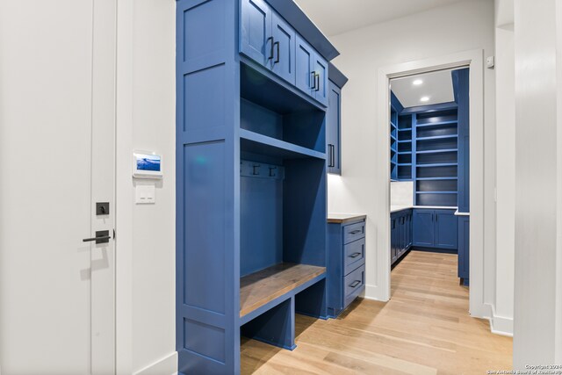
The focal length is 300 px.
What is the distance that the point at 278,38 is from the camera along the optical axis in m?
2.11

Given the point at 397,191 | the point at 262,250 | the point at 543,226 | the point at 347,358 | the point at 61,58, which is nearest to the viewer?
the point at 543,226

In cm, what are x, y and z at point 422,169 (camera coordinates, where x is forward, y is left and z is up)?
(682, -319, 42)

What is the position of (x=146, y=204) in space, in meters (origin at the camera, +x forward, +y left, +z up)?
(1.75, 0.78, -0.10)

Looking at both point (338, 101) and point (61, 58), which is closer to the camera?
point (61, 58)

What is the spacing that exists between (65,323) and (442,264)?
515 cm

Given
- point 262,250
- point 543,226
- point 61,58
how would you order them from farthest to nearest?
point 262,250
point 61,58
point 543,226

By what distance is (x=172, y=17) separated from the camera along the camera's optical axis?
1916 mm

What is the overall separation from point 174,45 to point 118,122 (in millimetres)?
661

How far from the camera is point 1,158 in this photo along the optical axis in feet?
4.07

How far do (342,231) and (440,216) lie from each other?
4.05m

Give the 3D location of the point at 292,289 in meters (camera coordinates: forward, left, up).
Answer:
(2.24, -0.09, -0.75)

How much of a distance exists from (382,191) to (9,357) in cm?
308

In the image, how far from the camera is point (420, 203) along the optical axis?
680 centimetres

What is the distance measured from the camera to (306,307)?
9.48 feet

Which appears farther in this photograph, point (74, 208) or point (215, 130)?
point (215, 130)

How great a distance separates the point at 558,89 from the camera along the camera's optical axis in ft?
2.30

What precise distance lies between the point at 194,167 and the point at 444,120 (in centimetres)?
636

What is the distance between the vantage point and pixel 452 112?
21.4 feet

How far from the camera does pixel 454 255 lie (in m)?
5.73

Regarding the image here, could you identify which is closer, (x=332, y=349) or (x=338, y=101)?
(x=332, y=349)

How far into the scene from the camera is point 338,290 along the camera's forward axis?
9.11 ft

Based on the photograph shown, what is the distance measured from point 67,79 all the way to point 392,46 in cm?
307
